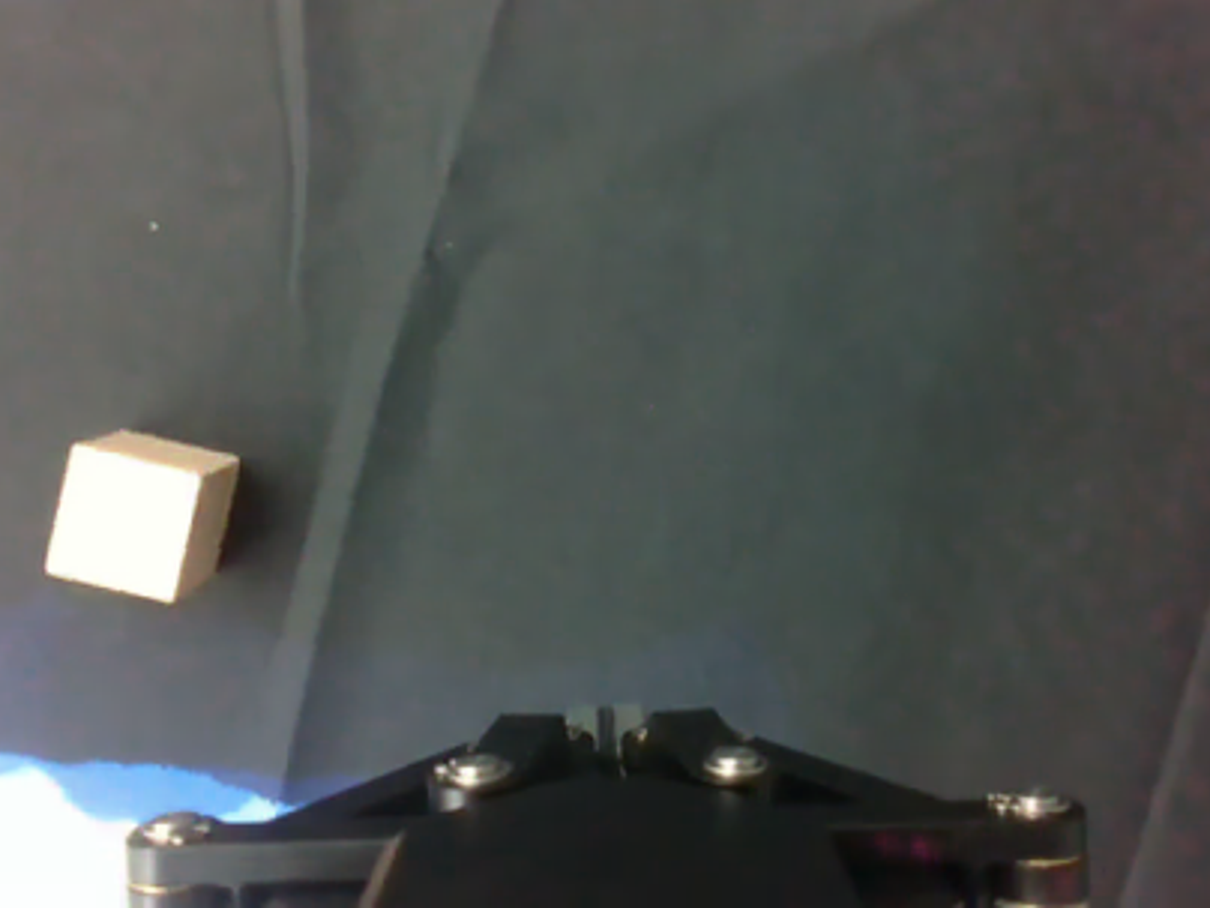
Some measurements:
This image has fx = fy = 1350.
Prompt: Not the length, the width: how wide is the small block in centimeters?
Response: It's about 3.8 cm across.

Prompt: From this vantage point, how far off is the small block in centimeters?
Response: Its depth is about 30.9 cm.

